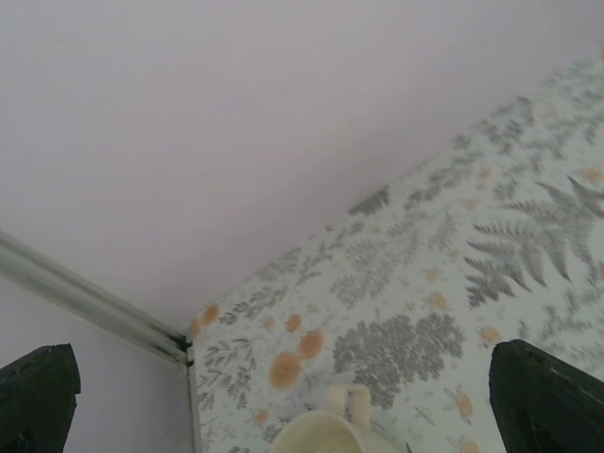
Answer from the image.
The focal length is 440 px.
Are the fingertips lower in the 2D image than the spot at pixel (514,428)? No.
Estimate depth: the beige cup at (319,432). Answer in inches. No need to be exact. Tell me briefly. 14 inches, roughly.
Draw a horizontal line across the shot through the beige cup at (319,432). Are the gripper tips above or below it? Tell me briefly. The gripper tips appear above the beige cup at (319,432) in the shot.
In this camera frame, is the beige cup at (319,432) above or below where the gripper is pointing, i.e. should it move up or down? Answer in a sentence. It's down.
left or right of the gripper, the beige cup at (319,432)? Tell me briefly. The beige cup at (319,432)? right.
